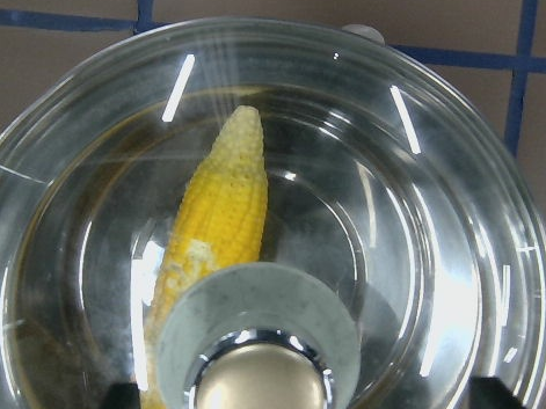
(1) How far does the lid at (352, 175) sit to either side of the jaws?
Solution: right 3.8 cm
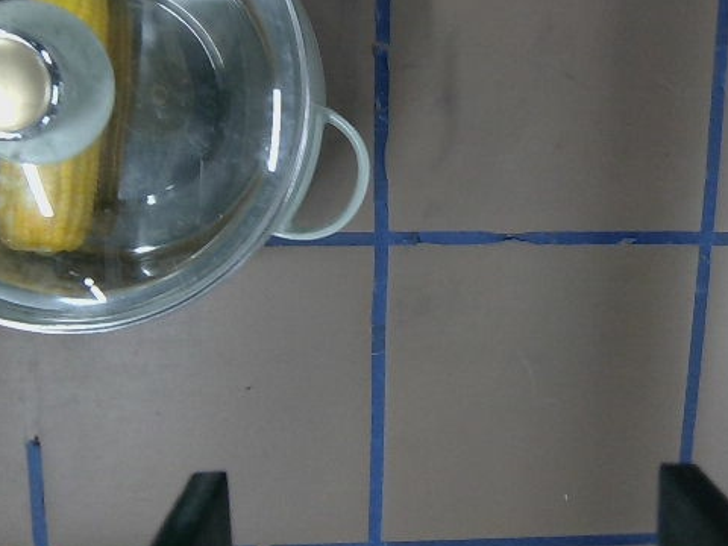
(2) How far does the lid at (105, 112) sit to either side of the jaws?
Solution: left 13.5 cm
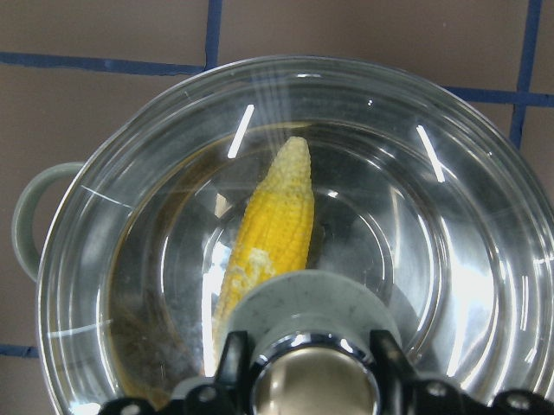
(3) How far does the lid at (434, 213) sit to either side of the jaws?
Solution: right 8.2 cm
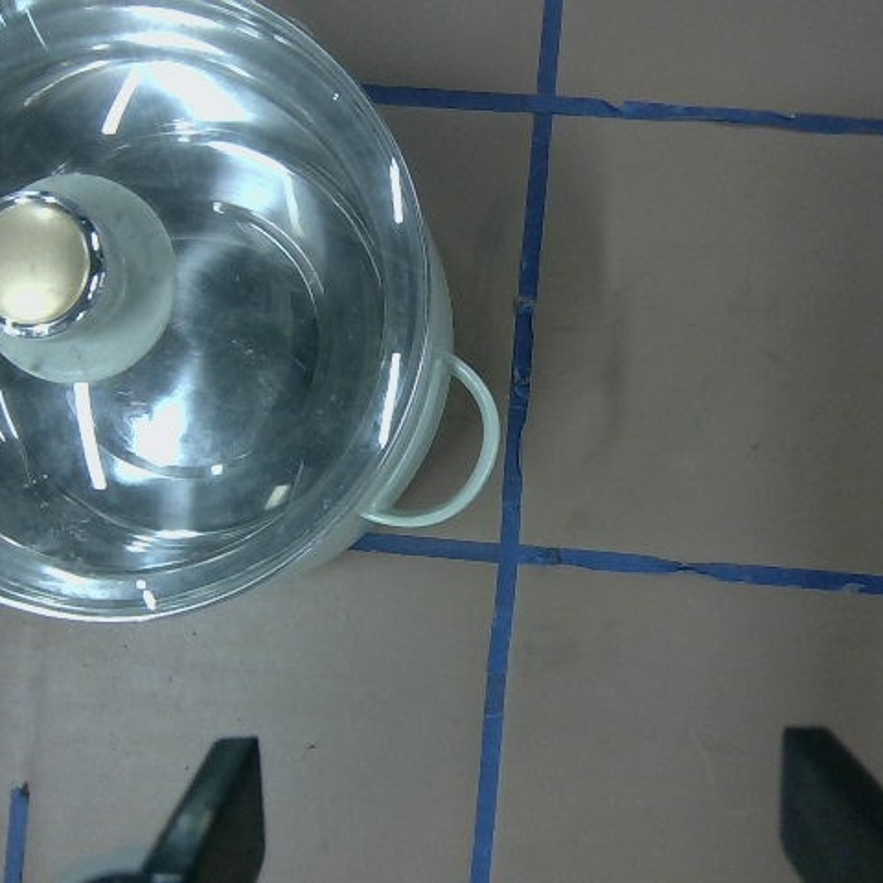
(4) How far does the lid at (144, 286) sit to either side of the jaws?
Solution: left 11.5 cm
